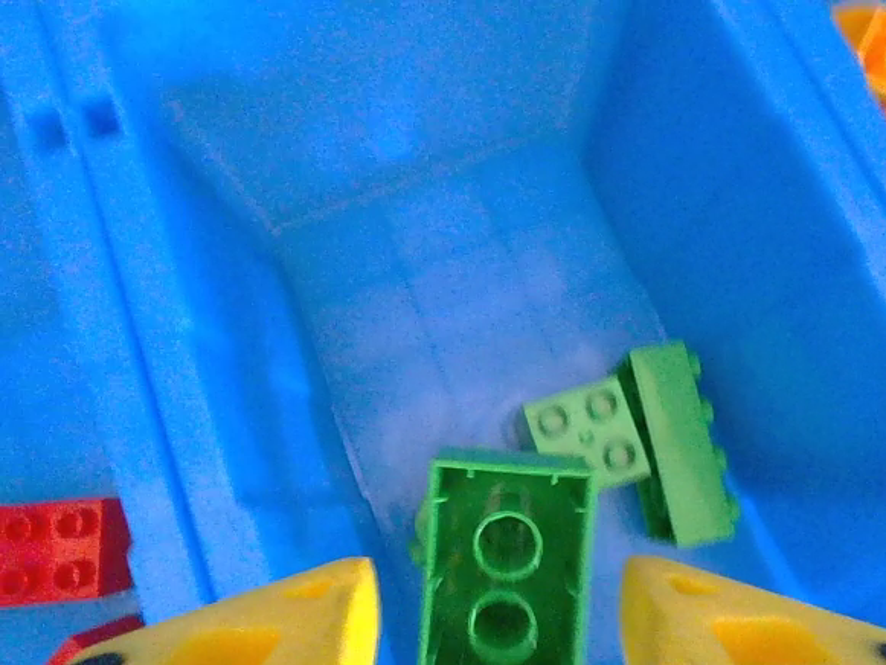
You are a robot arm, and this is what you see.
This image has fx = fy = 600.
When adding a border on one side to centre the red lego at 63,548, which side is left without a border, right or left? right
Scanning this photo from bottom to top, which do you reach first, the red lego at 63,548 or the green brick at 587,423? the red lego
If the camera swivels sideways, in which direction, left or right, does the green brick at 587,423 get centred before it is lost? right
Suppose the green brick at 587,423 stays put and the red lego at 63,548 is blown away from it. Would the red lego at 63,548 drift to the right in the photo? no
